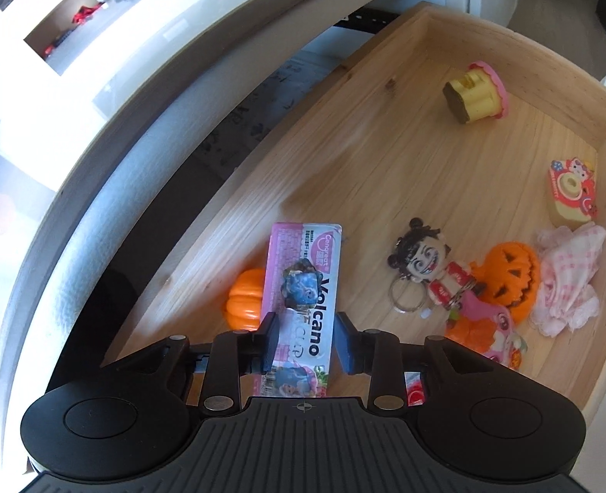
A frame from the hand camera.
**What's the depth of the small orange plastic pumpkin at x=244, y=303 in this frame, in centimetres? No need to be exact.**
17 centimetres

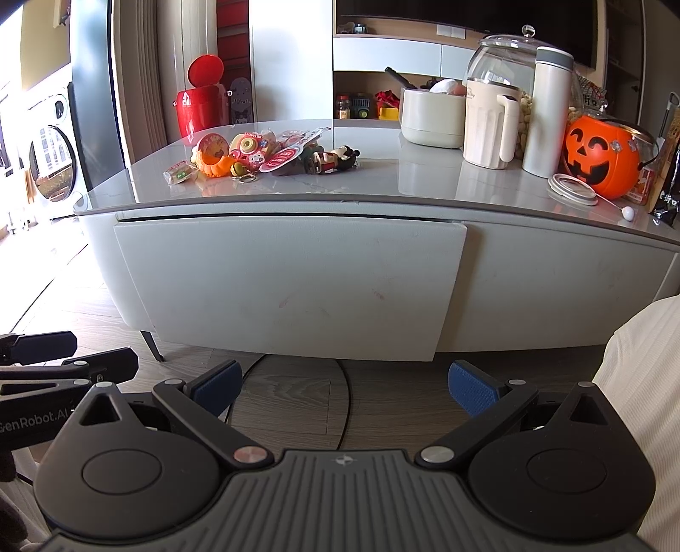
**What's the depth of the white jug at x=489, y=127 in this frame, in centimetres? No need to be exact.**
39 centimetres

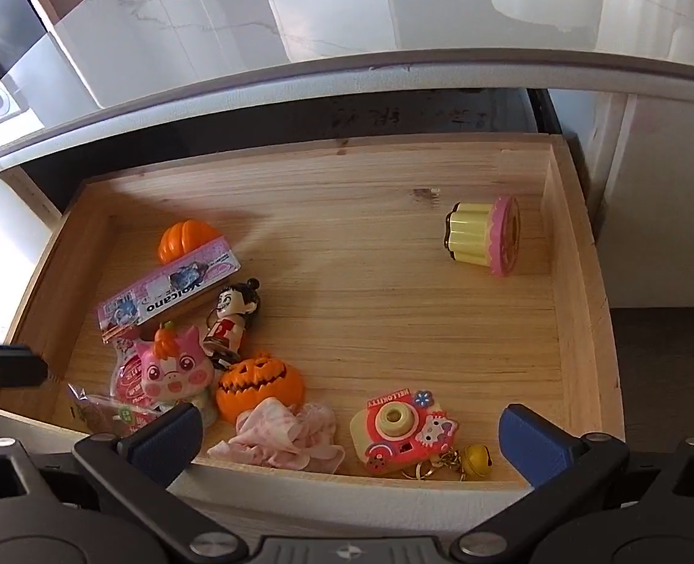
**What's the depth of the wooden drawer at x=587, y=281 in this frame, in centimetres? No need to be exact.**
22 centimetres

